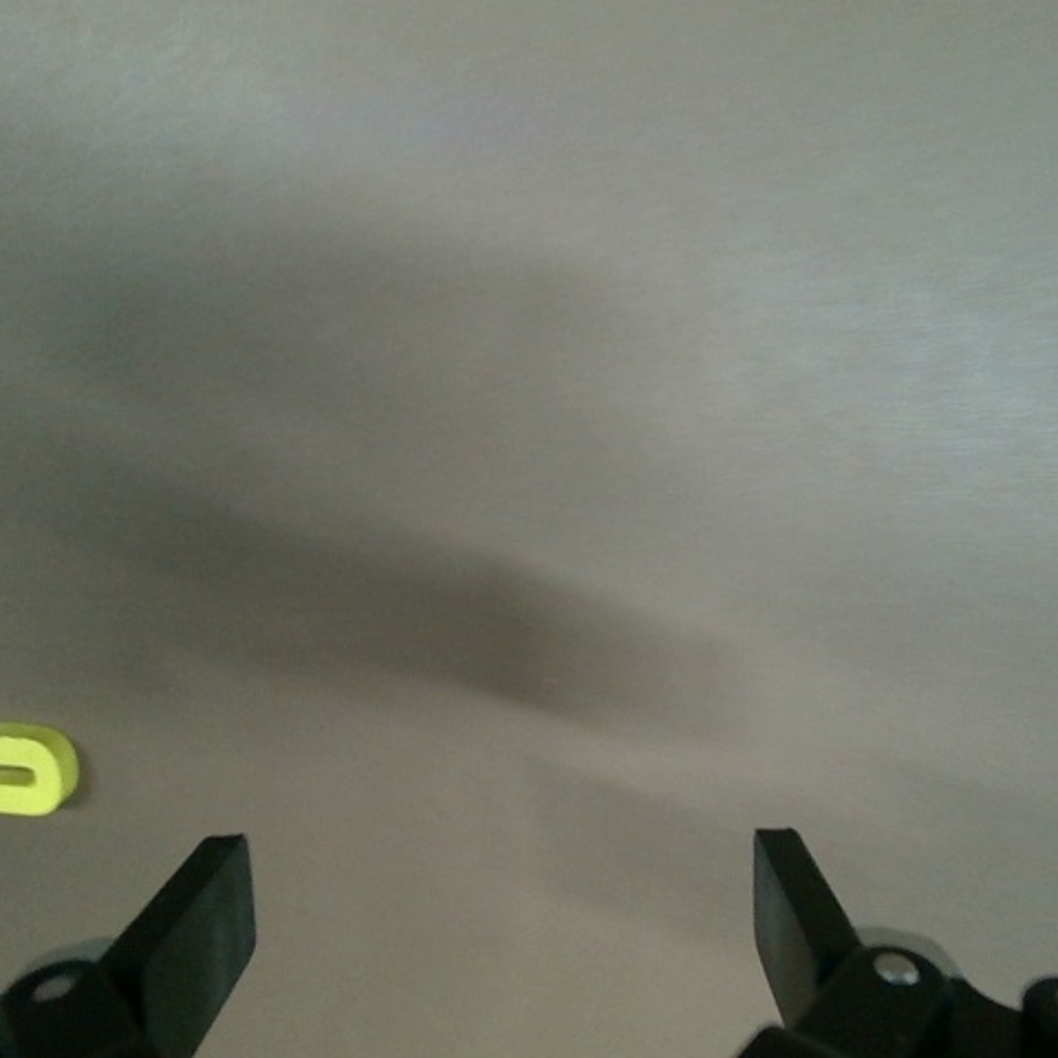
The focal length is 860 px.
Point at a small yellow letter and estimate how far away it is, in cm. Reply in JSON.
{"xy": [38, 754], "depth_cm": 22.1}
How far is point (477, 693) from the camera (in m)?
0.22
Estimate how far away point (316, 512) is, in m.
0.21
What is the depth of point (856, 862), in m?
0.23
